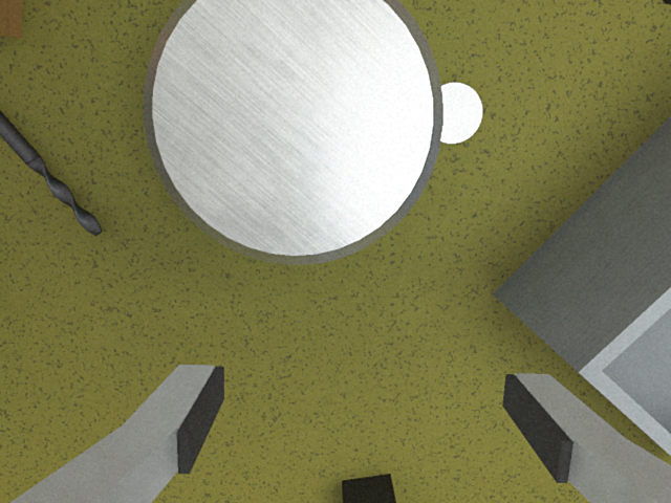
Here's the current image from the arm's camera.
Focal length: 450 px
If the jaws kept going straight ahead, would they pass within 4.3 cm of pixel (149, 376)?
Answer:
no
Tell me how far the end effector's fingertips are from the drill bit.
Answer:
about 13.1 cm
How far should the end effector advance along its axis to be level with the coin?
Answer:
about 5.3 cm
